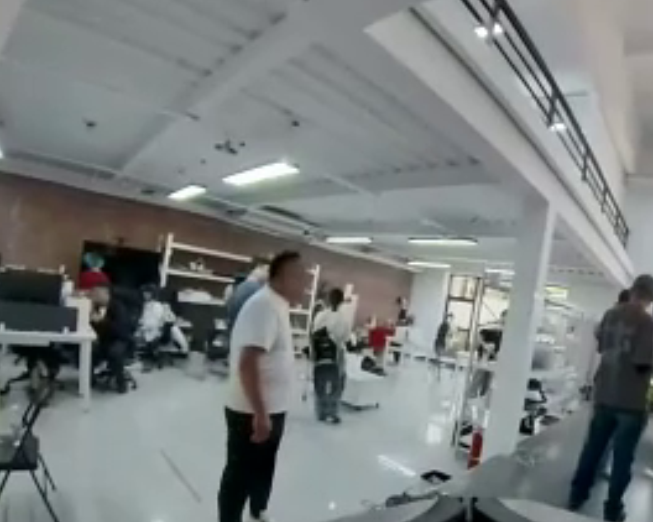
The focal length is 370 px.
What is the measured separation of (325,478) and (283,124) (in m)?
3.028

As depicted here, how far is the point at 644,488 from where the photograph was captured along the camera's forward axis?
1868mm

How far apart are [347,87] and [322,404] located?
11.071ft

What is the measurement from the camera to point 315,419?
14.021 feet

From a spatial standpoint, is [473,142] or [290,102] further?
[290,102]

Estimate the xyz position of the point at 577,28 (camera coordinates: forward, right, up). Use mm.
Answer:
(3538, 2739, 2999)

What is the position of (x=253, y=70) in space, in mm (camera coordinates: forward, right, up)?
(2285, -482, 1135)

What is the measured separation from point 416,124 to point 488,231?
7.952 feet

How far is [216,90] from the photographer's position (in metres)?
2.625

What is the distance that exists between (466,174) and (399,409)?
3319 mm

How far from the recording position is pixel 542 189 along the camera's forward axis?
2.816 meters

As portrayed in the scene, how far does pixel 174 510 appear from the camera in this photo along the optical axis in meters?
2.264

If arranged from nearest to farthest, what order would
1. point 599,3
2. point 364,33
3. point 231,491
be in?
point 364,33, point 231,491, point 599,3

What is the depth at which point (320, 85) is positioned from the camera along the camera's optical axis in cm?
265.1

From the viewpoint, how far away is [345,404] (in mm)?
4909

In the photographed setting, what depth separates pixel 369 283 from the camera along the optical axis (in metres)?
6.894

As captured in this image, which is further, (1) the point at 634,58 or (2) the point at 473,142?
(1) the point at 634,58

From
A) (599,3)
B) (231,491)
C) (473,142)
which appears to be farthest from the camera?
(599,3)

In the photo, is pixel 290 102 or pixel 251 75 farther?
pixel 290 102

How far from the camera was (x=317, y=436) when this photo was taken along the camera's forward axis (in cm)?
373.5

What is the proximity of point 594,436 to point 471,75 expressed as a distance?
252.8cm

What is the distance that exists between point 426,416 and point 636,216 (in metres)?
6.051

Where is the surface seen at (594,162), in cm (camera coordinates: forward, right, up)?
(417.5, 350.7, 150.9)
